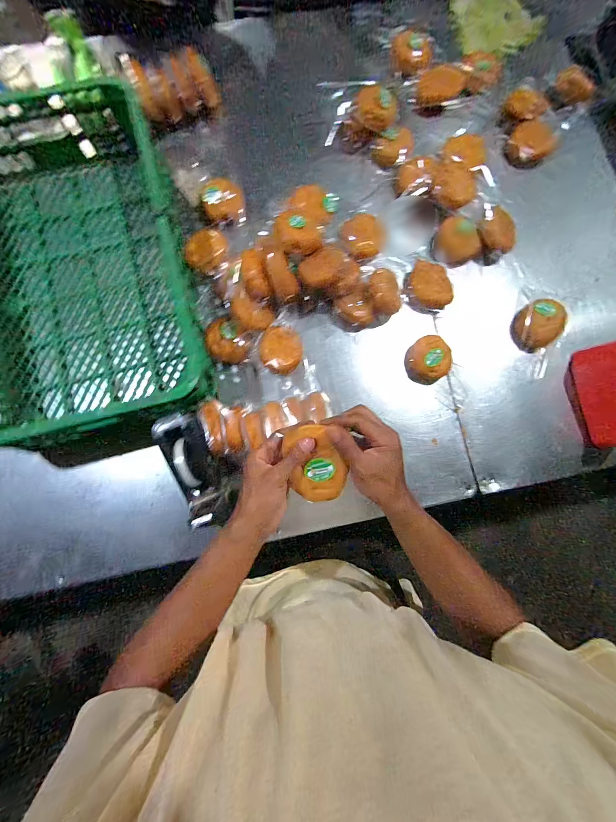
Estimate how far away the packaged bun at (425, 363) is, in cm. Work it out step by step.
Opposite edges: (428, 335), (428, 385)
Real span ≈ 10.3 cm
Span in pixels = 385 - 335 = 50 px
Focal length ≈ 320 px
Depth = focal length × real span / span in pixels = 320 × 10.3 / 50 = 65.9 cm
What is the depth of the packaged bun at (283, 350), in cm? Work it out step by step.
Opposite edges: (280, 325), (280, 374)
Real span ≈ 10.0 cm
Span in pixels = 374 - 325 = 49 px
Depth = focal length × real span / span in pixels = 320 × 10.0 / 49 = 65.3 cm
